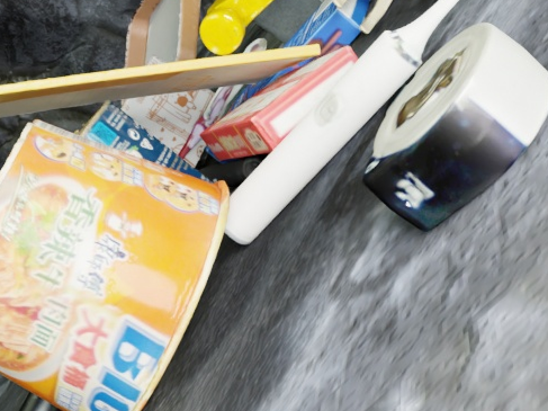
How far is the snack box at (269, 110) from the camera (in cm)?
66.1
